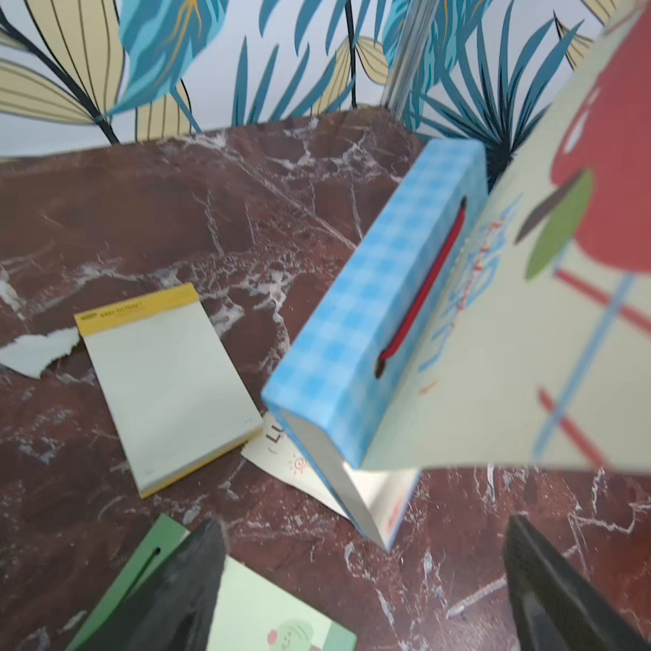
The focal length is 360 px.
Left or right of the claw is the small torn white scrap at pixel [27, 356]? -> left
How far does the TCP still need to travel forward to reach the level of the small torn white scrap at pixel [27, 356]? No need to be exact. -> 18cm
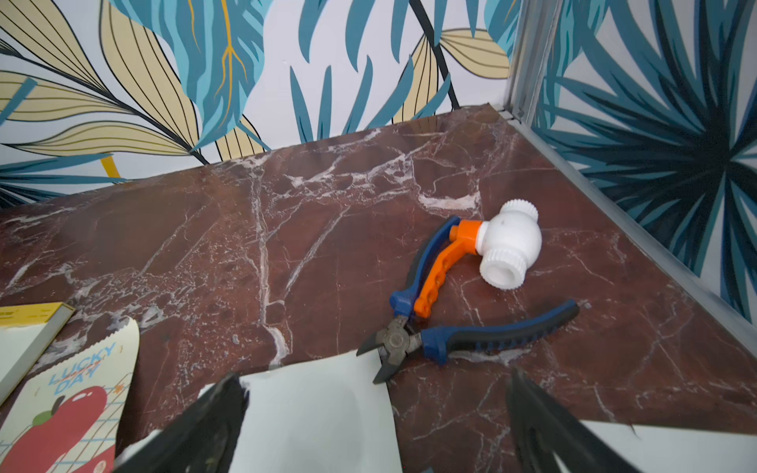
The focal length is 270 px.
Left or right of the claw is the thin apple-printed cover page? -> left
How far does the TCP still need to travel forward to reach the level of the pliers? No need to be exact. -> 6cm
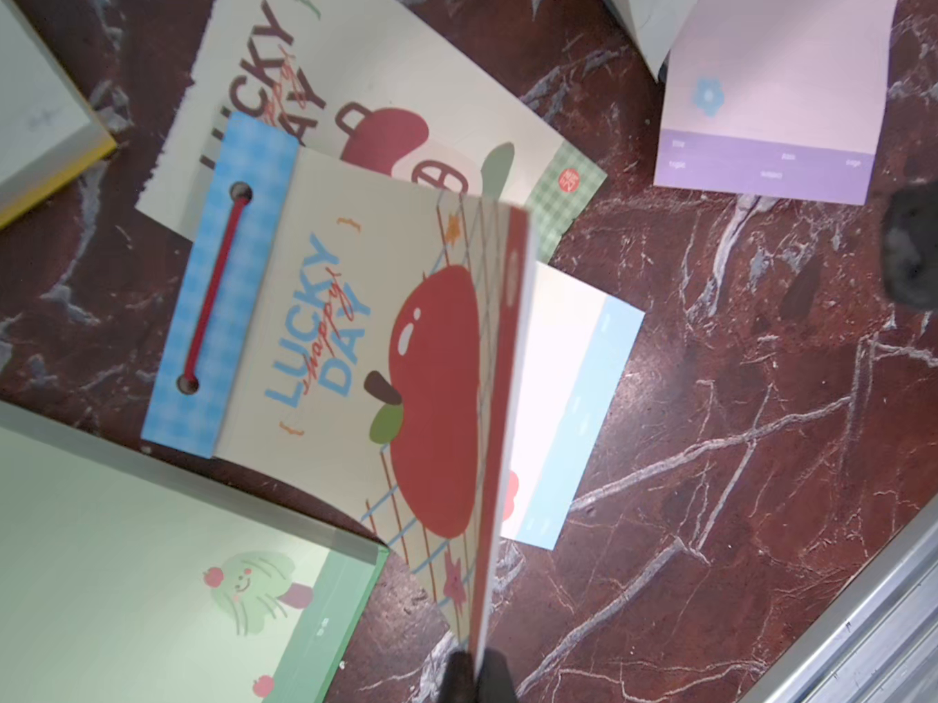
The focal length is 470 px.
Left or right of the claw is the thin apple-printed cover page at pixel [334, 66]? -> left
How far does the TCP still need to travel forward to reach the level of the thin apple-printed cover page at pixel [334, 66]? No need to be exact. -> 11cm
